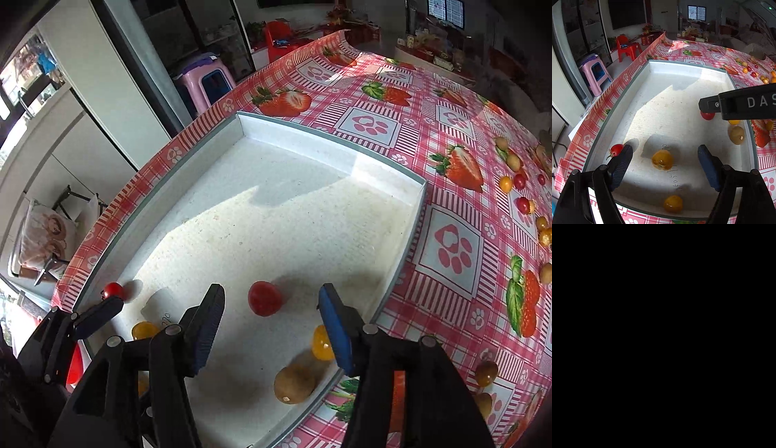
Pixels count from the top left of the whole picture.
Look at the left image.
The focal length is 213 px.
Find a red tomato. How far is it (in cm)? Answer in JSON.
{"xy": [264, 298], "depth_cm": 12.9}
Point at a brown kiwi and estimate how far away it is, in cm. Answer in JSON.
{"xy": [295, 385], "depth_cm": 10.0}
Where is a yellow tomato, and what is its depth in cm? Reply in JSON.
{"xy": [321, 343], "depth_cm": 11.3}
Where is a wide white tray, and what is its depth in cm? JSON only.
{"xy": [345, 145], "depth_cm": 16.4}
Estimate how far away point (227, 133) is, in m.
0.215
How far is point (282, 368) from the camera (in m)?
0.123
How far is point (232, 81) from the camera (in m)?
1.117
